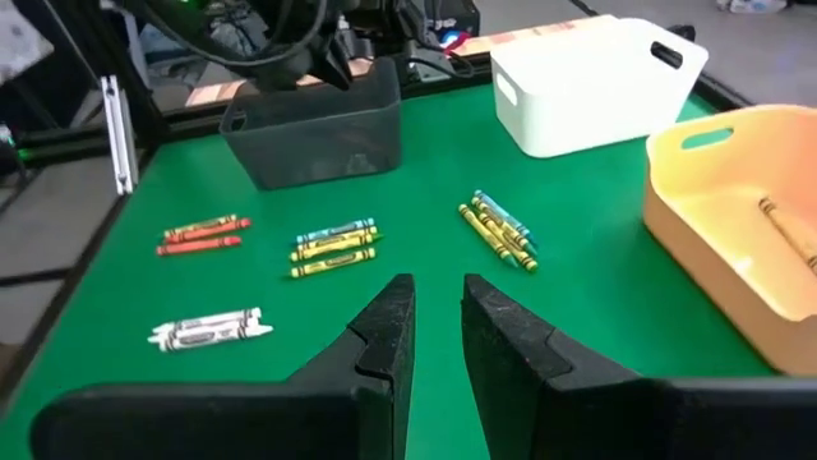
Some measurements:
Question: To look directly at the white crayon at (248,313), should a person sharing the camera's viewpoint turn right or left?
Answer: Left.

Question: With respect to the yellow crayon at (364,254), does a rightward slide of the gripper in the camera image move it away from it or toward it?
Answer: Away from it.

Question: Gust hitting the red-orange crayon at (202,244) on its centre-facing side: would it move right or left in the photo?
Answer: Left.

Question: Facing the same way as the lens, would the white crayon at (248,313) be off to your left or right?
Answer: Left.

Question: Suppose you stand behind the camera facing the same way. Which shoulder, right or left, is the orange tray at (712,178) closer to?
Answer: Right.

